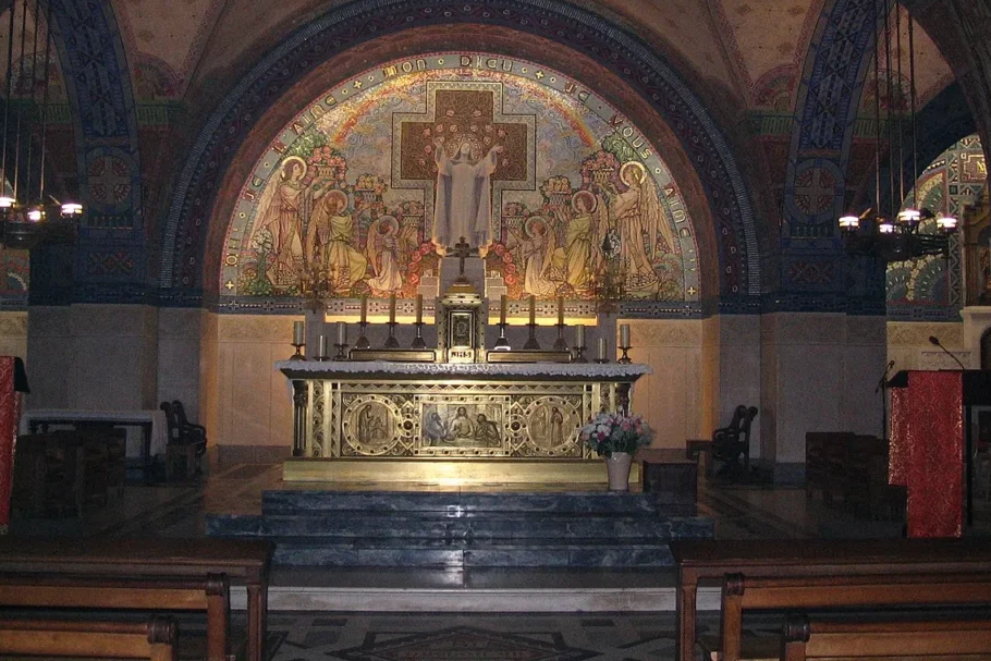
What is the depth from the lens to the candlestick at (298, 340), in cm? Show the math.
Edges: (300, 320), (296, 359)
Physical span across the line of sight ≈ 41.0 cm
Span in pixels = √((300 - 296)² + (359 - 320)²) = 39 px
Focal length ≈ 1230 px
Distance = focal length × physical span / span in pixels = 1230 × 41.0 / 39 = 1293.1 cm
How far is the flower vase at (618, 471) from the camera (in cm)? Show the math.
Edges: (618, 452), (618, 492)
Physical span across the line of sight ≈ 37.4 cm
Span in pixels = 492 - 452 = 40 px
Distance = focal length × physical span / span in pixels = 1230 × 37.4 / 40 = 1150.0 cm
